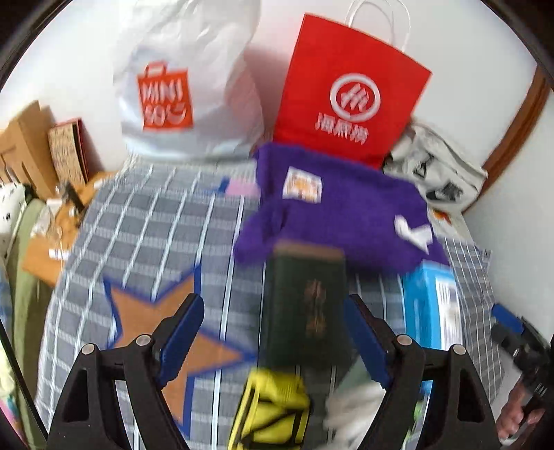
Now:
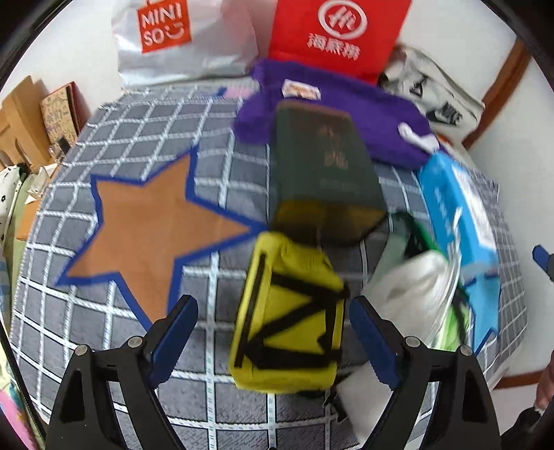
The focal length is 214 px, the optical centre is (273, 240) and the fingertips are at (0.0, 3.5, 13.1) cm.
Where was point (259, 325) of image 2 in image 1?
[248, 429]
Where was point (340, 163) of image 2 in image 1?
[319, 332]
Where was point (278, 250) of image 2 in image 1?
[264, 385]
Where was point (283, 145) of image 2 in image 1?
[276, 299]
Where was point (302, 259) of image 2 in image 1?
[281, 389]
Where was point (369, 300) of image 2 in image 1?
[329, 410]
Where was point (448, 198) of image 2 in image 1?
[423, 316]
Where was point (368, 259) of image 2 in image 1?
[337, 377]
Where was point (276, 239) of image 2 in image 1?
[263, 376]
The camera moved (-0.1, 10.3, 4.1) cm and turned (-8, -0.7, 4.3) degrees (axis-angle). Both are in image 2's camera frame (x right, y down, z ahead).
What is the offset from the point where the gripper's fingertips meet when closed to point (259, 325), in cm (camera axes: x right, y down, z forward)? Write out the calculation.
Same point in image 1: (248, 429)
Lens distortion: too large to triangulate
Depth by eye ~ 11.7 cm
Right of the camera ~ -0.8 cm
Down from the camera ~ 4.9 cm
Offset = (right, down, depth) - fingertips = (-0.8, 4.9, 11.7) - (0.0, 3.5, 13.1) = (-0.8, 1.4, -1.4) cm
Would closing now pinch that exact spot? maybe
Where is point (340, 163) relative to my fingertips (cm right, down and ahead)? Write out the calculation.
Same point in image 1: (319, 332)
Lens distortion: too large to triangulate
Depth by eye ~ 13.7 cm
Right of the camera ~ 4.7 cm
Down from the camera ~ -5.4 cm
Offset = (right, down, depth) - fingertips = (4.7, -5.4, 13.7) - (0.0, 3.5, 13.1) = (4.7, -8.9, 0.6) cm
Would closing now pinch that exact spot? no
